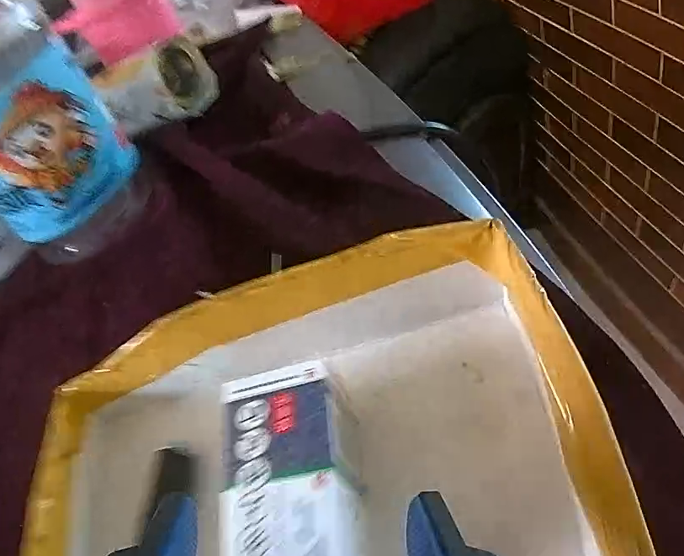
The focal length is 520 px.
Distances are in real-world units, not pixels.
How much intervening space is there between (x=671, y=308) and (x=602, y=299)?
234 mm

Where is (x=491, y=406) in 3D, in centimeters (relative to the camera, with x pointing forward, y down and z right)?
(16.3, 4.1, 5.0)

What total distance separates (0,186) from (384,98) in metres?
0.25

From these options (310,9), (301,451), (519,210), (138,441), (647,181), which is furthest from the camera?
(519,210)

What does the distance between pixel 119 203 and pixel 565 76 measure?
821mm

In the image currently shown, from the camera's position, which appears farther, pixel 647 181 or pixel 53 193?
pixel 647 181

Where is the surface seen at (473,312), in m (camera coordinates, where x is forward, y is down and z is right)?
(0.180, 0.011, 0.047)

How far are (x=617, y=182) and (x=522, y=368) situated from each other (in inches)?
32.04

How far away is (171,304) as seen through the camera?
0.25 m

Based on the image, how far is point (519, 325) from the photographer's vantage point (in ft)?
0.57

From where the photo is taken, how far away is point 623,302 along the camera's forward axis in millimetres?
953

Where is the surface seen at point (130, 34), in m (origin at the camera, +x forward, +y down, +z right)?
(0.362, -0.205, -0.162)

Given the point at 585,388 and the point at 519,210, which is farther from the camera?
the point at 519,210

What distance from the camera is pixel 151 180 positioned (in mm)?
308

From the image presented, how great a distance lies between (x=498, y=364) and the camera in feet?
0.56

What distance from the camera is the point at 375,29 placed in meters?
0.92

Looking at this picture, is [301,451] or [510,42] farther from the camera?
[510,42]

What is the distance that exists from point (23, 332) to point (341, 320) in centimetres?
22.1

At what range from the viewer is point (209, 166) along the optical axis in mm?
273

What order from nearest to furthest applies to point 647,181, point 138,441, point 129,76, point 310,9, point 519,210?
point 138,441 → point 129,76 → point 647,181 → point 310,9 → point 519,210

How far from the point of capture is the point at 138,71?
0.33 meters

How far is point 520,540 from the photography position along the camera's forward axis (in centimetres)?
13.4

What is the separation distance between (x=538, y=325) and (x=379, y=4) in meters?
0.92
